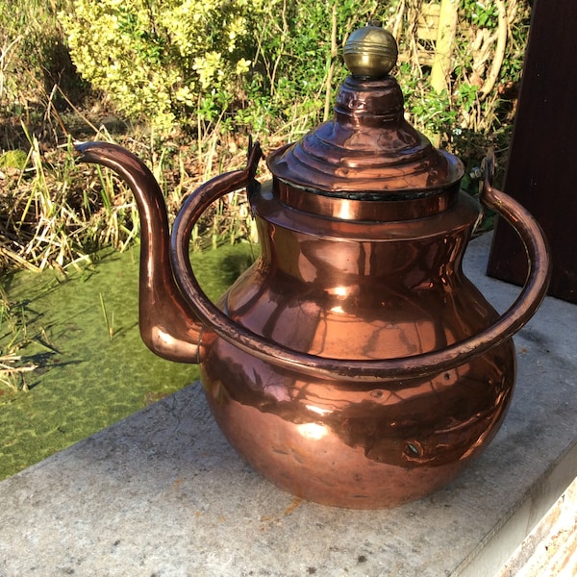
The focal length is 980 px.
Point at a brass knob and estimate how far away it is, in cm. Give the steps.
Pixel: (370, 52)
Edges: (347, 66), (393, 37)
Size in pixels = √((393 − 347)² + (66 − 37)²) = 54 px
Actual size ≈ 4.0 cm
Distance from the camera = focal length × actual size / size in pixels = 980 × 4.0 / 54 = 72.6 cm
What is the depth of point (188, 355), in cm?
83.0
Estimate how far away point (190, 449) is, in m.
0.892
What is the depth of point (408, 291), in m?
0.729
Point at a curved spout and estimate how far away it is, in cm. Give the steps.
Pixel: (156, 267)
Edges: (115, 144), (183, 362)
Size in pixels = √((183 − 115)² + (362 − 144)²) = 228 px
Actual size ≈ 19.0 cm
Distance from the camera = focal length × actual size / size in pixels = 980 × 19.0 / 228 = 81.7 cm
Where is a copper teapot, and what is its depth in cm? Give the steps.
Pixel: (343, 302)
Edges: (351, 37), (397, 502)
Size in pixels = √((397 − 351)² + (502 − 37)²) = 467 px
Actual size ≈ 34.7 cm
Distance from the camera = focal length × actual size / size in pixels = 980 × 34.7 / 467 = 72.8 cm
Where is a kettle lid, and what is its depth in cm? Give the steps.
Pixel: (367, 137)
Edges: (367, 26), (367, 199)
Size in pixels = 199 − 26 = 173 px
Actual size ≈ 12.7 cm
Distance from the camera = focal length × actual size / size in pixels = 980 × 12.7 / 173 = 71.9 cm
